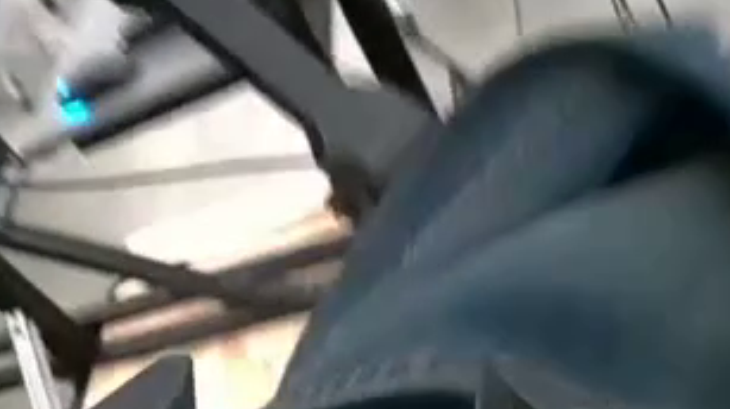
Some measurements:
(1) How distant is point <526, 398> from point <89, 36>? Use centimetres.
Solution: 115.7 cm
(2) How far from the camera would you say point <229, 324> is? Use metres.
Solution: Estimated at 0.716 m.
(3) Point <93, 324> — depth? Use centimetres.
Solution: It's 76.1 cm away.
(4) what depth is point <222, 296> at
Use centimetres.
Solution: The camera is 67.6 cm from point <222, 296>.
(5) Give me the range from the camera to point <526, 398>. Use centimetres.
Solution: I'd say 9.0 cm.
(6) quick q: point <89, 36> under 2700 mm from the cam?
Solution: Yes
